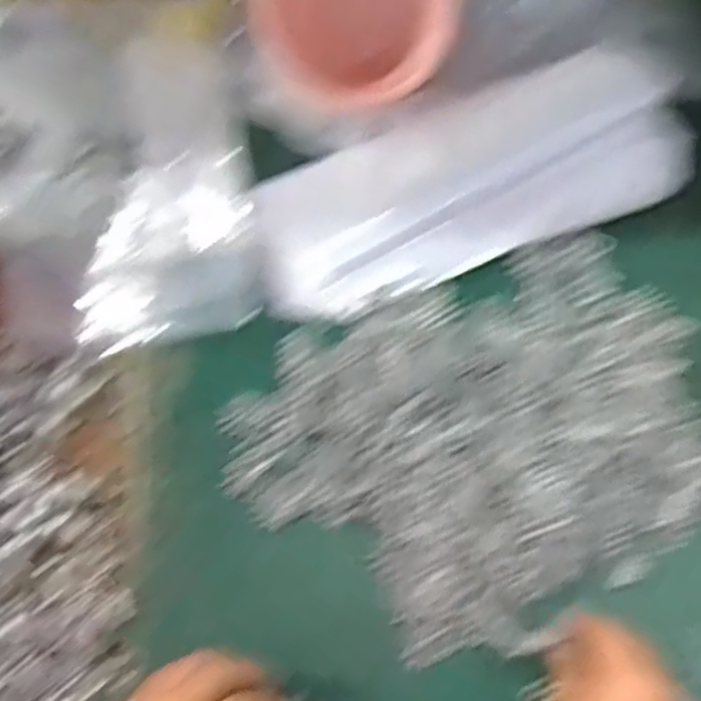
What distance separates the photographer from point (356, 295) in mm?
590

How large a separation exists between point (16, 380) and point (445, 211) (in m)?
0.358

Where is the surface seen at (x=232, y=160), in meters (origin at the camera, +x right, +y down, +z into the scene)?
(-0.097, -0.156, 0.630)

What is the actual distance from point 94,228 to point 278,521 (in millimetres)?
296

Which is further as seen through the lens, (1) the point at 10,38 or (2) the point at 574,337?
(1) the point at 10,38

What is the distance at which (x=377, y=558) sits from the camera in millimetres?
530

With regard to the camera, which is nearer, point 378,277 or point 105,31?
point 378,277

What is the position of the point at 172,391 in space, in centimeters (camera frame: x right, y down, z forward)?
(-13.6, 3.1, 59.1)

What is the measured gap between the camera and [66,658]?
0.522 metres

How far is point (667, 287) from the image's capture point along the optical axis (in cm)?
59.9

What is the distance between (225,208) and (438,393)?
23.3 centimetres

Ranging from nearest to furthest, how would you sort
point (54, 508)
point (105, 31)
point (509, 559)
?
point (509, 559) → point (54, 508) → point (105, 31)

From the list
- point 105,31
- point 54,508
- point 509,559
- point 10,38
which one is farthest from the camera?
point 105,31

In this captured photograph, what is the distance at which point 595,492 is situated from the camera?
521 millimetres

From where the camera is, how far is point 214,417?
57.5 cm

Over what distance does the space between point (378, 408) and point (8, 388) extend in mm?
285

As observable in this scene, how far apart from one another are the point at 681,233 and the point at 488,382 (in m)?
0.223

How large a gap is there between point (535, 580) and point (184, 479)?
0.848 feet

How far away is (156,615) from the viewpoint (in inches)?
21.13

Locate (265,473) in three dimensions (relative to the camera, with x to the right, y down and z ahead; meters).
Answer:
(-0.061, 0.089, 0.561)

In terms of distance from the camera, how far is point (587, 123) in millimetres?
622

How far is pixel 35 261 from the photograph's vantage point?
2.150 feet

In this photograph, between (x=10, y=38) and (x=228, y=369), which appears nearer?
(x=228, y=369)
